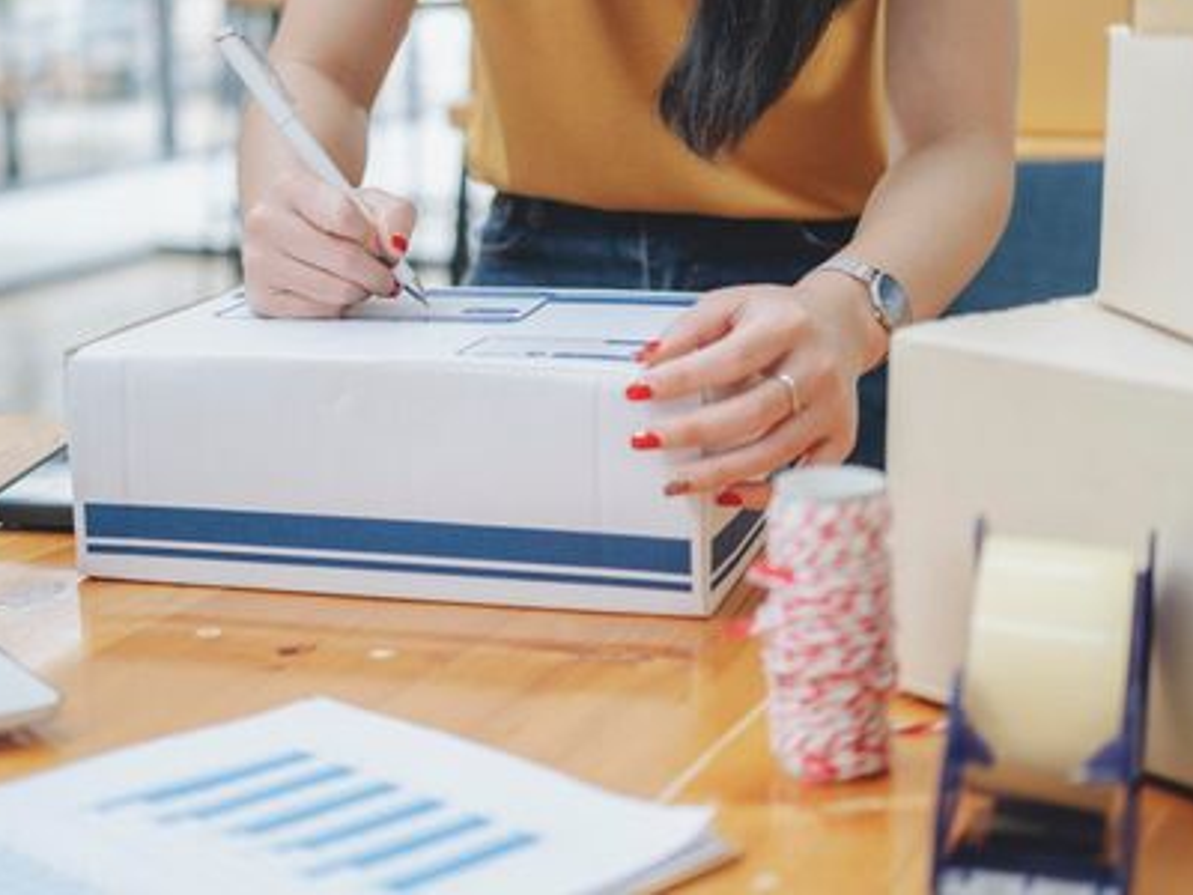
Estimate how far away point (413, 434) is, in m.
1.09
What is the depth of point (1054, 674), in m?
0.75
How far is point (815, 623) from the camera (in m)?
0.83
